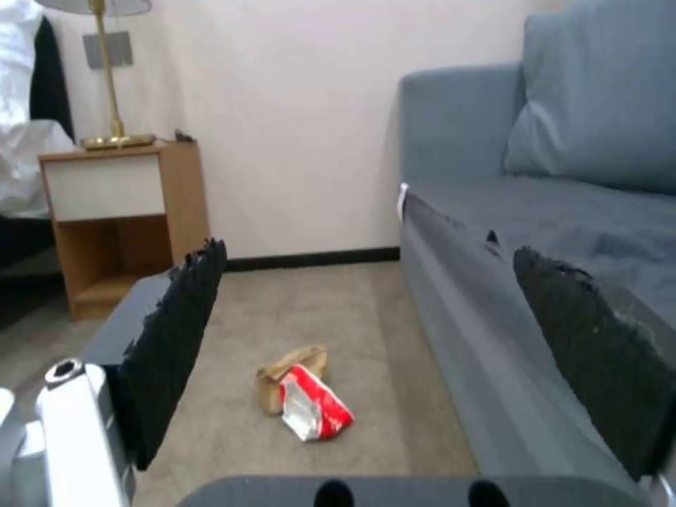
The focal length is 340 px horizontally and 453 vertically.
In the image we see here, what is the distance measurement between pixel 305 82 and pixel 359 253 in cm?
58.3

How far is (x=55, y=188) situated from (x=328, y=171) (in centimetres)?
95.1

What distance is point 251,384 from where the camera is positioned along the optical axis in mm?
876

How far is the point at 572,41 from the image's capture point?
978mm

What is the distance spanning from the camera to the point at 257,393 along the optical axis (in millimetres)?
844

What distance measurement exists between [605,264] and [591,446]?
0.806ft

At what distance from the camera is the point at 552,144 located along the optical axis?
3.300ft

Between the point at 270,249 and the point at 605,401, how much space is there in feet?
4.853

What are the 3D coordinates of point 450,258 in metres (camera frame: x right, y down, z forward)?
(0.217, 0.005, 0.660)

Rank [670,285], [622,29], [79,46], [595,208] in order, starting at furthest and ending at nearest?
[79,46], [622,29], [595,208], [670,285]

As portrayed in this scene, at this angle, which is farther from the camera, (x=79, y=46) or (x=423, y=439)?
(x=79, y=46)

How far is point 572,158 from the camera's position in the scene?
941mm

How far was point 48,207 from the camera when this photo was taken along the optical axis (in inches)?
46.19

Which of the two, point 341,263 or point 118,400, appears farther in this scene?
point 341,263

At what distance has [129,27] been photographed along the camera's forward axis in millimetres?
1345

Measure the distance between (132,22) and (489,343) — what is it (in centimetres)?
155.3

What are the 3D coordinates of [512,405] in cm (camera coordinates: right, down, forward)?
(20.3, 13.1, 39.5)

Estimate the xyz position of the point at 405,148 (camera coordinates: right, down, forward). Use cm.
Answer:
(25.5, -30.0, 128.1)

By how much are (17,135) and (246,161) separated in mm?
738

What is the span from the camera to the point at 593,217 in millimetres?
616

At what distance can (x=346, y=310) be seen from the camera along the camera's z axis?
117.9 centimetres

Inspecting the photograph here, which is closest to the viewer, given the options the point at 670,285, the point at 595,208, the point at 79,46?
the point at 670,285

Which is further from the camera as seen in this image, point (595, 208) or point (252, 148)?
point (252, 148)
